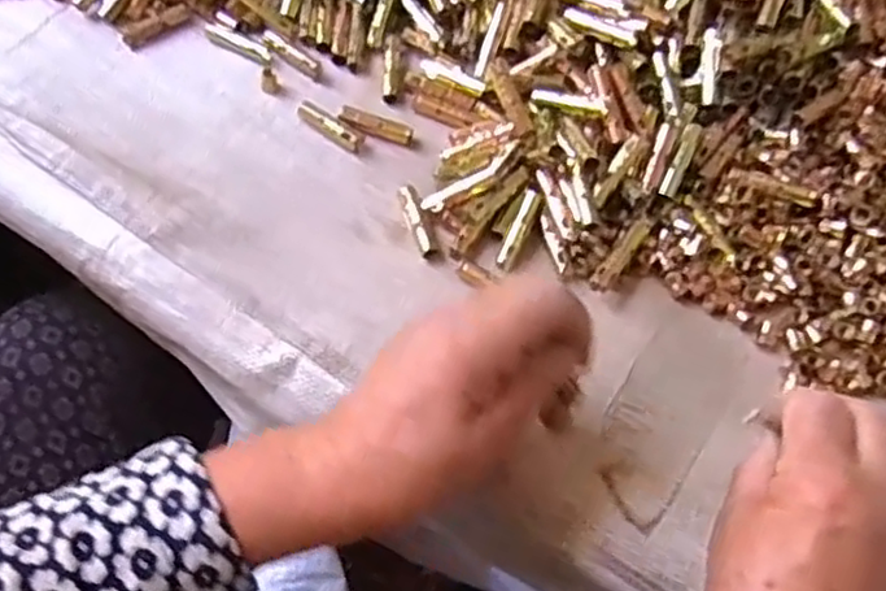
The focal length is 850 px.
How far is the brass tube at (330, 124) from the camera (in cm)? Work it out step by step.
Endpoints: (298, 105), (362, 148)
Real size ≈ 4.0 cm
Apparent size = sqrt((362 - 298)^2 + (148 - 105)^2) = 77 px
Depth = focal length * real size / apparent size = 850 * 4.0 / 77 = 44.2 cm
